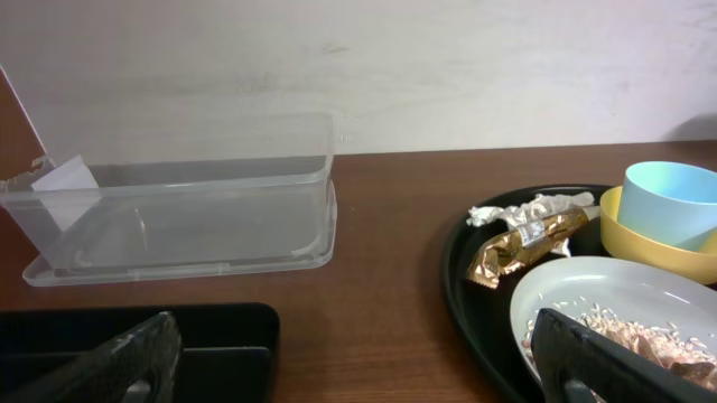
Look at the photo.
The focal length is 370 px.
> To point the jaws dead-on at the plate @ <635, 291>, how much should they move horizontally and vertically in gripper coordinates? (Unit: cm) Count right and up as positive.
[23.9, -13.4]
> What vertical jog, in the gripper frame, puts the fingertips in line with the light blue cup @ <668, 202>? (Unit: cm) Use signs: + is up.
-5.8
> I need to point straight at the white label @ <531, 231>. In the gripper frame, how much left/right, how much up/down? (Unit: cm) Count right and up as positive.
[16.7, -10.8]
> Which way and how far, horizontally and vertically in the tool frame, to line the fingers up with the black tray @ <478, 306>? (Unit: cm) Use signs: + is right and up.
[10.4, -14.8]
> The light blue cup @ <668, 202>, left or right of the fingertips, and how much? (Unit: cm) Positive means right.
25.5
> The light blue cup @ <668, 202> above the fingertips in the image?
yes
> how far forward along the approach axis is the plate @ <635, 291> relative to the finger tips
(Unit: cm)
17.5
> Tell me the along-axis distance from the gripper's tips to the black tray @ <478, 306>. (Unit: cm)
17.3
